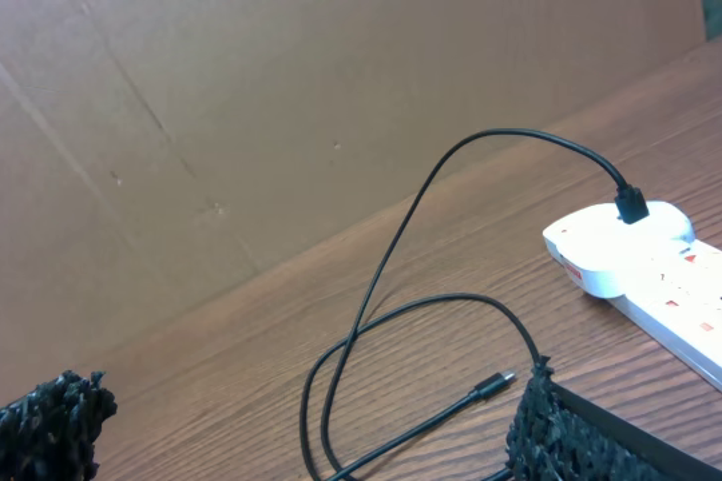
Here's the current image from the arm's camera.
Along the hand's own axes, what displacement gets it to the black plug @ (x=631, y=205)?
19.9 cm right, then 2.1 cm down, then 18.3 cm forward
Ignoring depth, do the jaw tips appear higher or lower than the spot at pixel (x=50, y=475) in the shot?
higher
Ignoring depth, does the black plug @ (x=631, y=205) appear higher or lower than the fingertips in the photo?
higher
